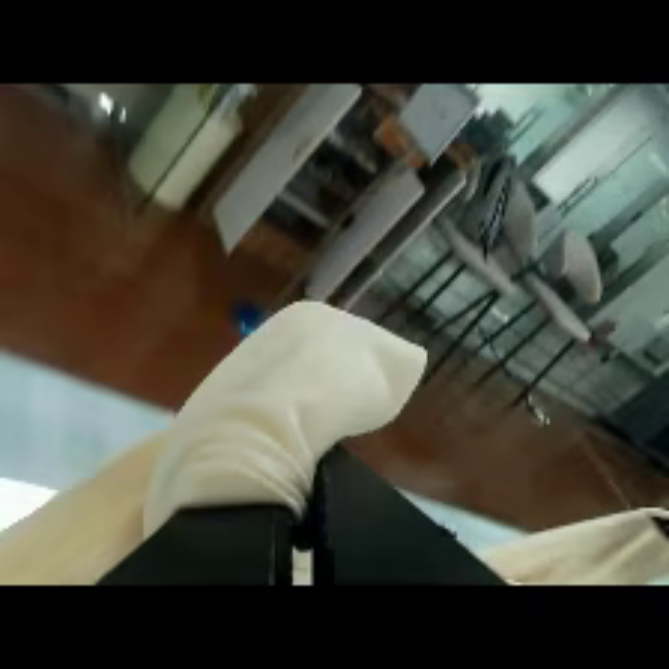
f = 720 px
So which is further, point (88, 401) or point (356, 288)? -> point (356, 288)
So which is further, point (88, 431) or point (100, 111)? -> point (100, 111)
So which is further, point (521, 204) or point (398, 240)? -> point (521, 204)
